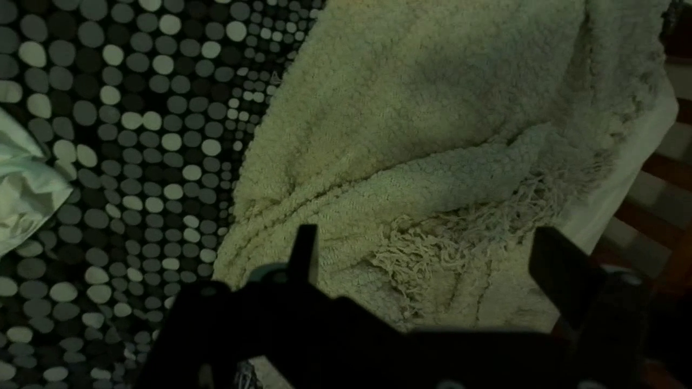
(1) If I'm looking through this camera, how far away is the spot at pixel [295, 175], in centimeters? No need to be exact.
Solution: 54 cm
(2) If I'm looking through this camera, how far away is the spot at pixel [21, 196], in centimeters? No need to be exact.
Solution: 47 cm
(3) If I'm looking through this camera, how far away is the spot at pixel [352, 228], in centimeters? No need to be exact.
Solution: 52 cm
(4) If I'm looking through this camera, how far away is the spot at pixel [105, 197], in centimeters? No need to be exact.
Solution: 52 cm
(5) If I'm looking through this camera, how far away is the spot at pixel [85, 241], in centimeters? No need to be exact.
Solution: 54 cm
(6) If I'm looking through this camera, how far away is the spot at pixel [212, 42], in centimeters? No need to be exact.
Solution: 47 cm
